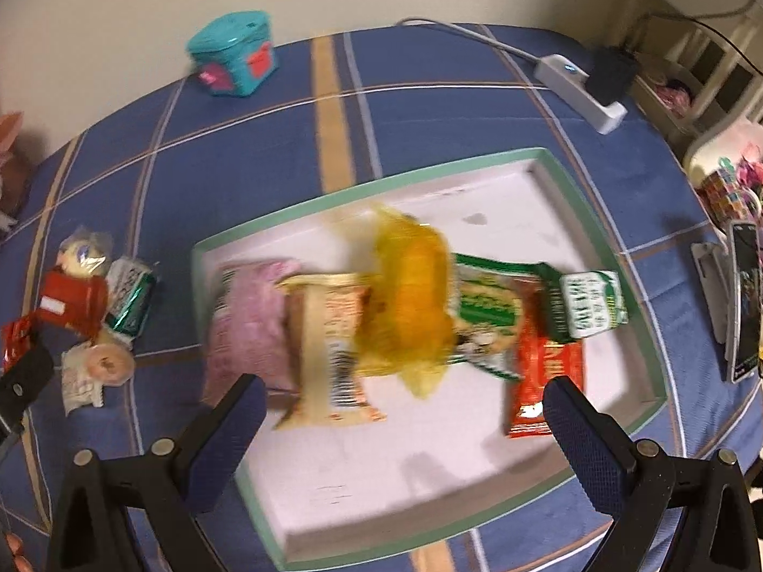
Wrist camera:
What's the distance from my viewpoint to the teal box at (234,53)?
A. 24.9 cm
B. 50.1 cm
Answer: A
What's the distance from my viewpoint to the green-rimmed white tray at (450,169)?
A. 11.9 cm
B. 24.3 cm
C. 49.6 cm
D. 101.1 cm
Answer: B
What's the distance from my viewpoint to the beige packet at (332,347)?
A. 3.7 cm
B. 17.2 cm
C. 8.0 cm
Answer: B
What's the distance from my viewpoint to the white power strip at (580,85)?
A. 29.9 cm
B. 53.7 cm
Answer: A
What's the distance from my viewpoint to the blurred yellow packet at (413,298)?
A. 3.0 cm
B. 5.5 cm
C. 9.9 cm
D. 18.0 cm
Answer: D
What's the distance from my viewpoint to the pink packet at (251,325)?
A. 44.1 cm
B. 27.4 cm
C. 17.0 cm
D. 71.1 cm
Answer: C
